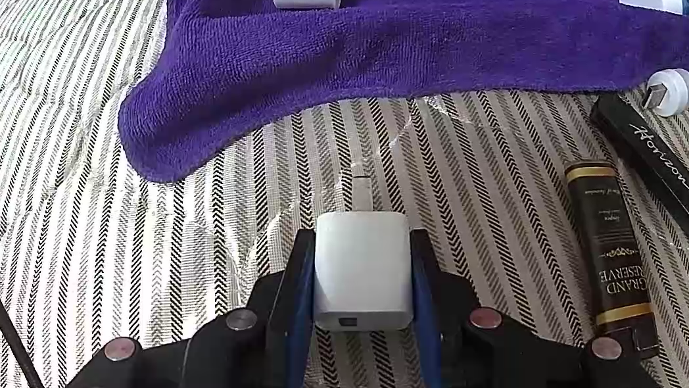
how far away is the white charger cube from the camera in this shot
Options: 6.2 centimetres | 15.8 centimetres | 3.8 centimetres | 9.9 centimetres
9.9 centimetres

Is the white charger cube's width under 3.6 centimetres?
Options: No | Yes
Yes

